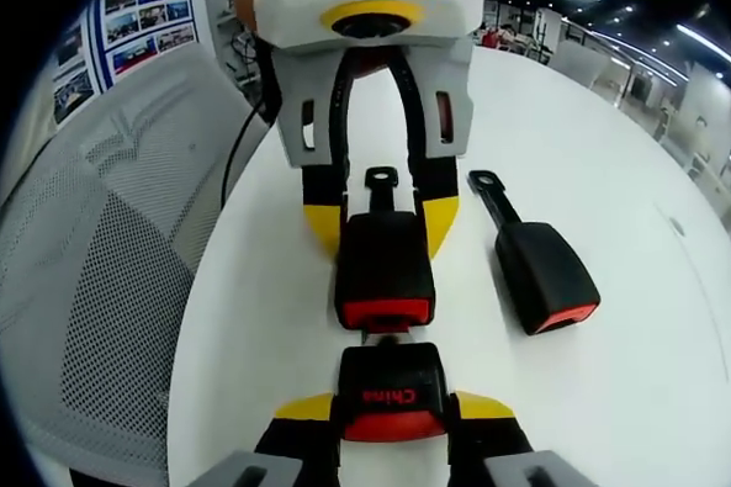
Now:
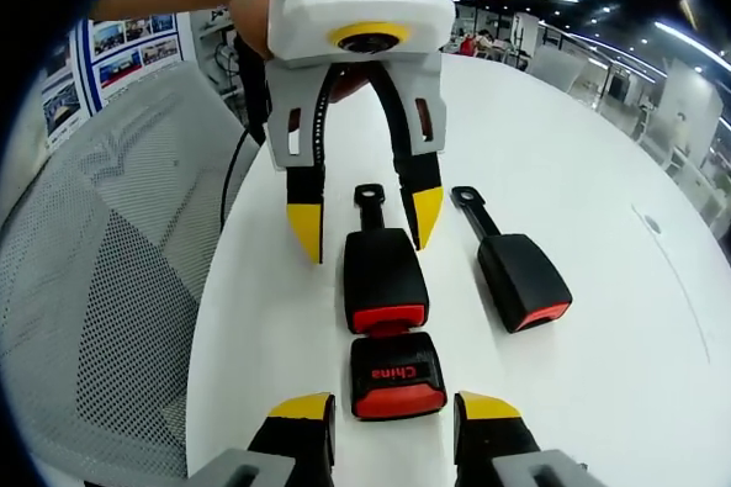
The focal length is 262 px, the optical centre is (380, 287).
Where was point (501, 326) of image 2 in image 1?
[518, 326]
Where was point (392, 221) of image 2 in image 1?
[403, 205]
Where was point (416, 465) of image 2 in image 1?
[410, 478]
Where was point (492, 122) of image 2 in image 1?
[514, 112]
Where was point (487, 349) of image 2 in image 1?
[501, 351]
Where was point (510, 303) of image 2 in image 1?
[531, 302]
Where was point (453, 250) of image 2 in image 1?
[467, 239]
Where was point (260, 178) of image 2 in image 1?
[269, 161]
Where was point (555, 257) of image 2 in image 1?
[579, 253]
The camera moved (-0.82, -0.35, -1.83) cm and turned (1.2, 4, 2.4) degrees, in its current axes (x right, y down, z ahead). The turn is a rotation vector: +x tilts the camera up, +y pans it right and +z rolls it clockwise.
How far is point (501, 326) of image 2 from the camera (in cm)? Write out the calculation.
In image 1: (518, 326)
Lens distortion: too large to triangulate
Depth by eye ≈ 16.5 cm
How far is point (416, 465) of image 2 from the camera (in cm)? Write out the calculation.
In image 1: (410, 478)
Lens distortion: too large to triangulate
Depth by eye ≈ 12.0 cm
